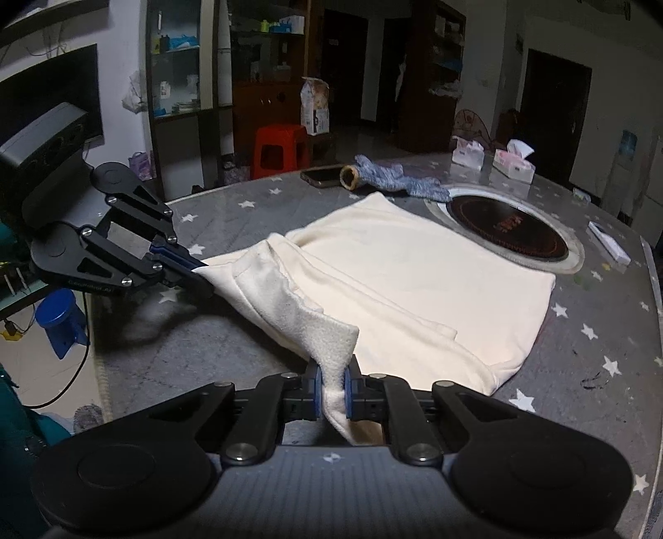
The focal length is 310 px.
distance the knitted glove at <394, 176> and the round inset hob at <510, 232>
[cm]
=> About 22.7 centimeters.
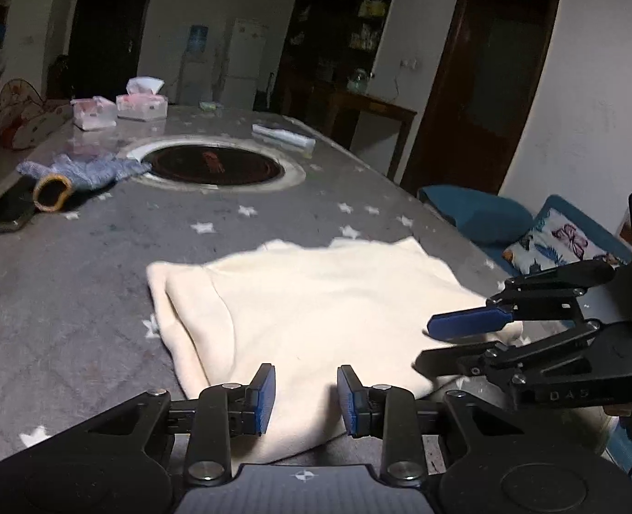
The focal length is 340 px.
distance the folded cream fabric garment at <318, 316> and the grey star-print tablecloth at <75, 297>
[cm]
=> About 18.0 centimeters.
